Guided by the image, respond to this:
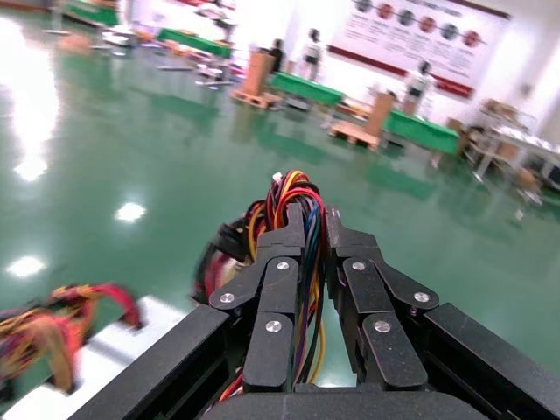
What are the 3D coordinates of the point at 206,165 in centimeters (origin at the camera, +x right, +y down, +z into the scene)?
(-70.8, -42.3, 368.3)

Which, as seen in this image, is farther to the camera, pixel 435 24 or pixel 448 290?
pixel 435 24

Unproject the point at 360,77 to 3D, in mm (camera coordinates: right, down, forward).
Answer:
(1792, -2966, 8511)

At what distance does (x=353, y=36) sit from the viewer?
8320mm

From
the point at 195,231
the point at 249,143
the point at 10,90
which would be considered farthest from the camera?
the point at 249,143

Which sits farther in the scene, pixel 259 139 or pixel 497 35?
pixel 497 35

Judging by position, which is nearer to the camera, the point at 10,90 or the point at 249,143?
the point at 10,90

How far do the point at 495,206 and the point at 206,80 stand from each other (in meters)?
5.722

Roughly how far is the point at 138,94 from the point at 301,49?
4115 millimetres

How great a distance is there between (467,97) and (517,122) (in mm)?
1137

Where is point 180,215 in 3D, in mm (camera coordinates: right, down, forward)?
(-702, 41, 2717)

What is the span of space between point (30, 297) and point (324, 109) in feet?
23.926

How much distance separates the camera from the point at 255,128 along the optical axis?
549.9 cm

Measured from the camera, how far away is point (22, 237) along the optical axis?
201.3 cm

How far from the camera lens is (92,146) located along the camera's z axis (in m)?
3.274

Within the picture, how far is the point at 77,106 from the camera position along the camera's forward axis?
13.145ft

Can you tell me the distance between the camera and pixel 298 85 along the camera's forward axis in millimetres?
6927

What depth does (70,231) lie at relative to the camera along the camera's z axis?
2174mm

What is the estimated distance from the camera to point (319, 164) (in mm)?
4980

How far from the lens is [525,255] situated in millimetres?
4359

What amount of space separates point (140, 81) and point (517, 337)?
223.61 inches

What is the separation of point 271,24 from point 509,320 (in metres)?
7.516

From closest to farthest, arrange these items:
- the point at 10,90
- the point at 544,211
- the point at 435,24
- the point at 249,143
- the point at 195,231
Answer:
the point at 195,231, the point at 10,90, the point at 249,143, the point at 544,211, the point at 435,24
